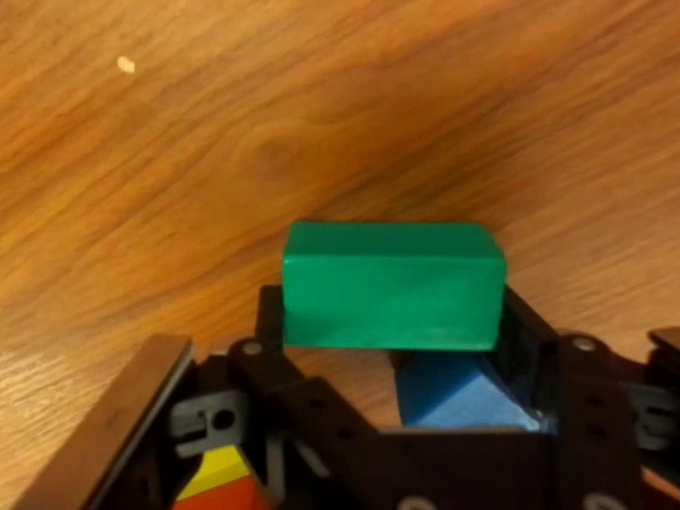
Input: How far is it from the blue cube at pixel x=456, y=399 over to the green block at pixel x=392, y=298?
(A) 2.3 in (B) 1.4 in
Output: B
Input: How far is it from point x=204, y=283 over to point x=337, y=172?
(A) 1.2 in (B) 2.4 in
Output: B
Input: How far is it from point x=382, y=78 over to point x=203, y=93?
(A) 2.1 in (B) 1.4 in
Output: A
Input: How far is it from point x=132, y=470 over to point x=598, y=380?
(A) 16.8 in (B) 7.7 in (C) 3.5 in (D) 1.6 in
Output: C
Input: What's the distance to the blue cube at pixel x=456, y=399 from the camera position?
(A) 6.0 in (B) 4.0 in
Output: A
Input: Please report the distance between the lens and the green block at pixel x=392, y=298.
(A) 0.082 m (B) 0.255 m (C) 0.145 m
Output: C
